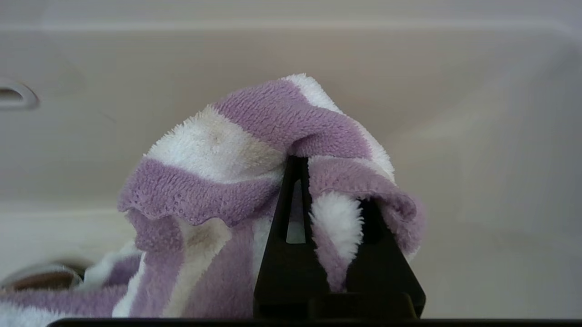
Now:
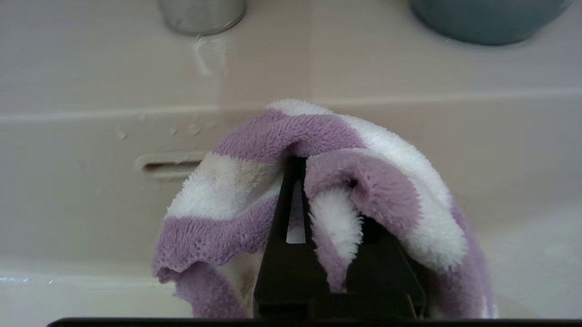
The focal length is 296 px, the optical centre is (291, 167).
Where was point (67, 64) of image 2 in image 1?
out of view
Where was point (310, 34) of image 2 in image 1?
out of view
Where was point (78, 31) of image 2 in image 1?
out of view
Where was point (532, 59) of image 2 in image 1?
out of view
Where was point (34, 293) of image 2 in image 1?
out of view
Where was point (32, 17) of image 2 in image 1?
out of view
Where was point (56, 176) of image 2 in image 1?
out of view
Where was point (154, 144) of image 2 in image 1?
out of view
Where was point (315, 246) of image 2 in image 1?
on the gripper
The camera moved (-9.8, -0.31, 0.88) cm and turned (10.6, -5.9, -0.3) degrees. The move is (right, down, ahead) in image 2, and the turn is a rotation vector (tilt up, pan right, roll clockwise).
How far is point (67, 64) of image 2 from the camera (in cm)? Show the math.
Match in image 1: out of view, so can't triangulate
Estimated depth ~ 17.7 cm
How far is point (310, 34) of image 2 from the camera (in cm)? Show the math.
Match in image 1: out of view, so can't triangulate
Estimated depth ~ 17.0 cm
